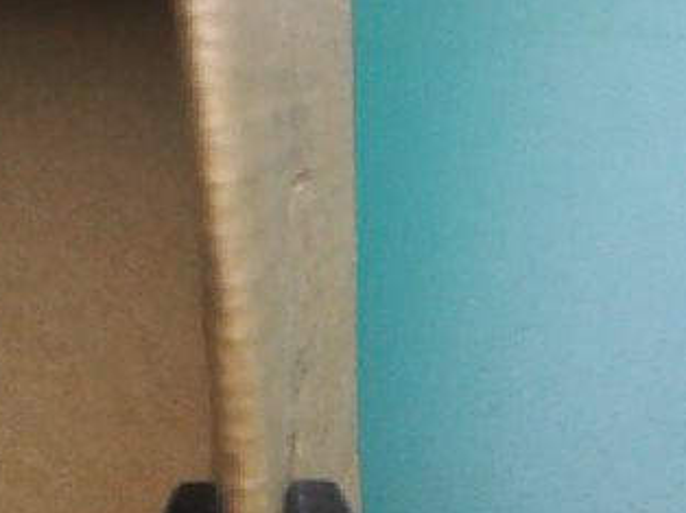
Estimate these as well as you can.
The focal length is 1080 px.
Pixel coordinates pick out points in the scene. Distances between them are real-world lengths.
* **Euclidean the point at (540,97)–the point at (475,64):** 3.7 centimeters.
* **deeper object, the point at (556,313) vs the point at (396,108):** The point at (396,108).
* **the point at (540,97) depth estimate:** 49.4 centimeters.
